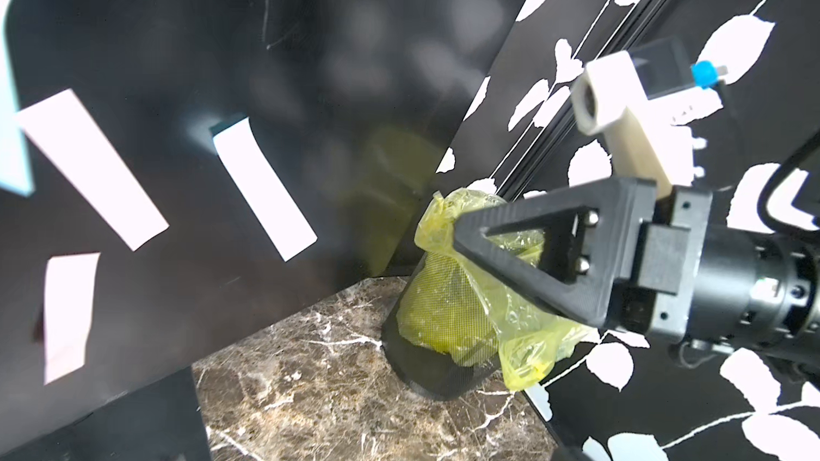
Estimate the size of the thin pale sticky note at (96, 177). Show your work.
Physical span ~ 7.5 cm
Edge pixels: (41, 101), (143, 243)
Span in the image = sqrt((143 - 41)**2 + (243 - 101)**2) = 175 px
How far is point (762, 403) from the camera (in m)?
0.521
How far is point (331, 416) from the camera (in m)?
0.524
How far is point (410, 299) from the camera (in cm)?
61.0
